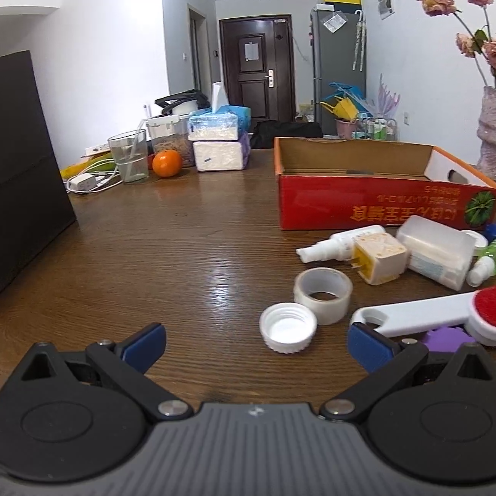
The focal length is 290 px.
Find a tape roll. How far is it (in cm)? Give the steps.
Location: (321, 279)
Edge pixels: (294, 290), (349, 301)
Size in pixels = √((349 − 294)² + (301 − 290)²) = 56 px
True size ≈ 4.5 cm
Distance = focal length × true size ÷ size in pixels = 290 × 4.5 ÷ 56 = 23.3 cm
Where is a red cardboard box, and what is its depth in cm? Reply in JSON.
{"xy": [332, 183], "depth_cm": 30.5}
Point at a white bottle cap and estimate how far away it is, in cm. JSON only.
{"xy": [480, 240], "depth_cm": 27.9}
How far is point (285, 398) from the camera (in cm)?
17.1
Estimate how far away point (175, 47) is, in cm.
234.7
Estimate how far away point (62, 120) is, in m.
2.531
